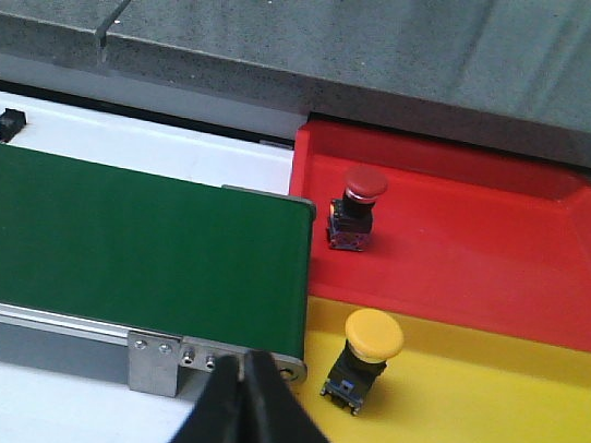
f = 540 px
1. The red cap located at (365,180) to the red tray located at (483,235), how far? Answer in a sentence.
The straight-line distance between the red cap located at (365,180) and the red tray located at (483,235) is 0.170 m.
2. Looking at the picture, what's the actual width of the yellow cap located at (372,332)? Answer in a sentence.
In reality, the yellow cap located at (372,332) is 0.036 m wide.
3. Does the red tray located at (483,235) or the red cap located at (365,180) sit farther from the camera? Answer in a sentence.
Of the red tray located at (483,235) and the red cap located at (365,180), the more remote from the camera is the red tray.
4. Would you mind estimating how wide the red cap located at (365,180) is? Tell me briefly.
The red cap located at (365,180) measures 0.036 m across.
5. Based on this photo, what's the distance between the yellow tray located at (474,428) and the yellow cap located at (372,332)? Answer in a sentence.
The yellow cap located at (372,332) lies at a distance from the yellow tray located at (474,428) of about 0.122 m.
